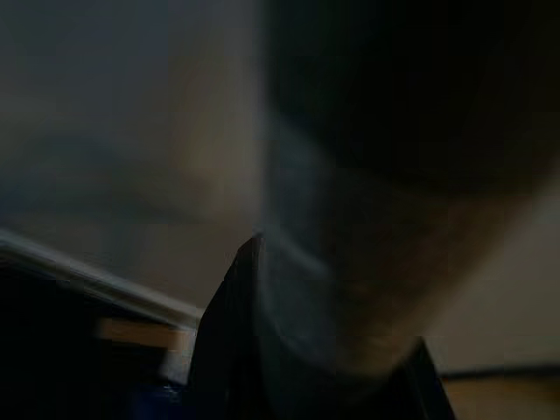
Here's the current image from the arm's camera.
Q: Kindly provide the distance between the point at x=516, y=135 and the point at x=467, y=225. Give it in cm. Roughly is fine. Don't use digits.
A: Two centimetres
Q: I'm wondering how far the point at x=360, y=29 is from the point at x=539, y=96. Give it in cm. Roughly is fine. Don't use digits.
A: Three centimetres
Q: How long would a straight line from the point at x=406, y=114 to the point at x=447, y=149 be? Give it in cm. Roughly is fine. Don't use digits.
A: One centimetre
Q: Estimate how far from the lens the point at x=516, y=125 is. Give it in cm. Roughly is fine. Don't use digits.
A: Six centimetres
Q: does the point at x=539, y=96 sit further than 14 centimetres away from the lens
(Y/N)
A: N
